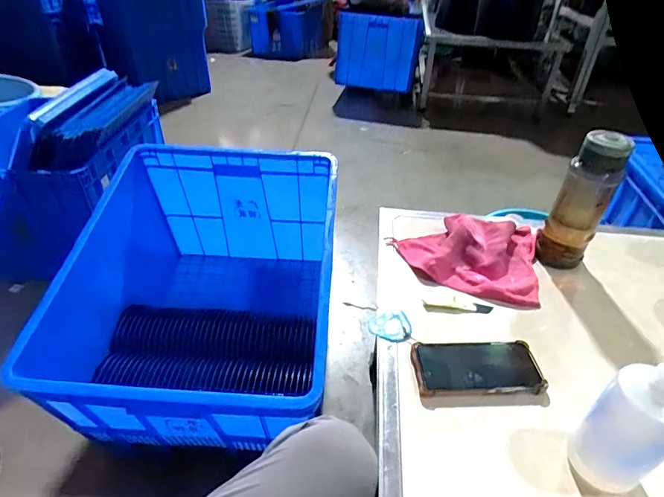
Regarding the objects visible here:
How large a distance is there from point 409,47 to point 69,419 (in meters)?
2.366

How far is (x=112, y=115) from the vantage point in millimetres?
1125

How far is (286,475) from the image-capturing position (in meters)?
0.428

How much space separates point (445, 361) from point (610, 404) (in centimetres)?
19.2

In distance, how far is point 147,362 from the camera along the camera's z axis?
90.1 cm

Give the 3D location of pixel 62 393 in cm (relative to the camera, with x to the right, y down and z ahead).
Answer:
(-40.6, 22.0, 63.6)

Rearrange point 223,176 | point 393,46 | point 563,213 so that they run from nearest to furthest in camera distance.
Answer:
point 563,213
point 223,176
point 393,46

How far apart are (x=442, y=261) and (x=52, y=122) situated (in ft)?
3.608

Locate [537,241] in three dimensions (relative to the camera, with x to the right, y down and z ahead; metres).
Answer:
(0.371, -0.013, 0.763)

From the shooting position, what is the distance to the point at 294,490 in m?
0.417

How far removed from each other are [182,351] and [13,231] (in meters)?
0.789

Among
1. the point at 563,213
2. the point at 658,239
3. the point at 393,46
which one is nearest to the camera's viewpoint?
the point at 563,213

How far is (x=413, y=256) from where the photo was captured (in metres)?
0.738

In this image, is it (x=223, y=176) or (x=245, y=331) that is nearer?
(x=245, y=331)

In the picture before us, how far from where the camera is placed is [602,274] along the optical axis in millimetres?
720

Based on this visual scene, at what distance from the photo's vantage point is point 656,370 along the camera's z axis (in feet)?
1.244

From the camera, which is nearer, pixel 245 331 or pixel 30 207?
pixel 245 331

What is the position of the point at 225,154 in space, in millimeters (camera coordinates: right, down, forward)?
(-246, -217, 970)

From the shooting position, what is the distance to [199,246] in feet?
4.144

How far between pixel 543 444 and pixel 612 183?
406 mm

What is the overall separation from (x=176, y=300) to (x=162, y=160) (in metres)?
0.522

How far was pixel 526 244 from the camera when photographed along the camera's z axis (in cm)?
75.8

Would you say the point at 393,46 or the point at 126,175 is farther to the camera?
the point at 393,46
